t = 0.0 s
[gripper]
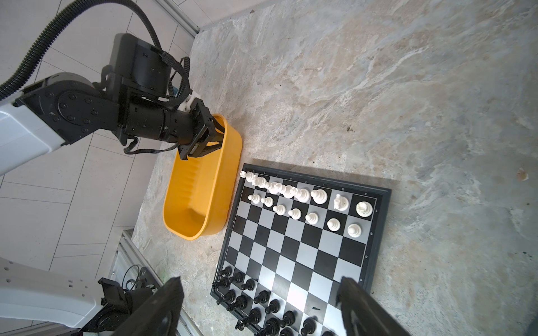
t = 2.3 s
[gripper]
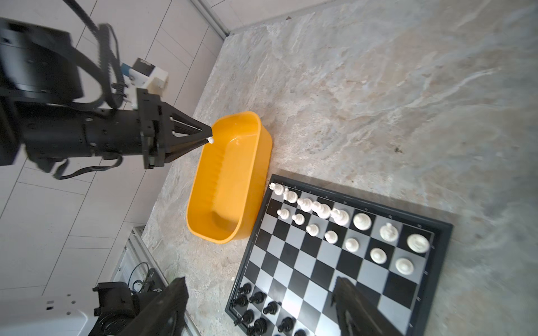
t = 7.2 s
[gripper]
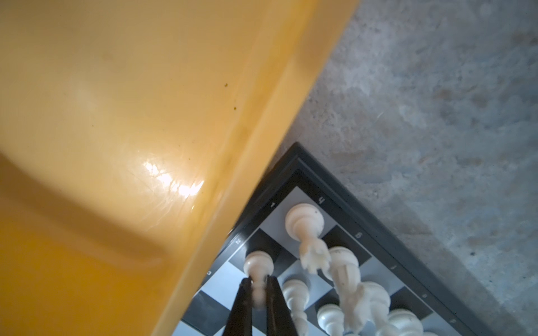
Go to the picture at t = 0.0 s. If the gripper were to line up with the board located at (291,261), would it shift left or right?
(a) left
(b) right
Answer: (b)
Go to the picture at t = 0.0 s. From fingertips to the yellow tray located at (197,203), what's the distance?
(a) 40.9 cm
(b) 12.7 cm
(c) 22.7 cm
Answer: (a)
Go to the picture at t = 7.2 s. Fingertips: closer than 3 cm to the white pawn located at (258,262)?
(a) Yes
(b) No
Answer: (a)
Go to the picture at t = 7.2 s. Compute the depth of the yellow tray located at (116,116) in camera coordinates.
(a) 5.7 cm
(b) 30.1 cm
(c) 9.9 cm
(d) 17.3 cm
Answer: (c)
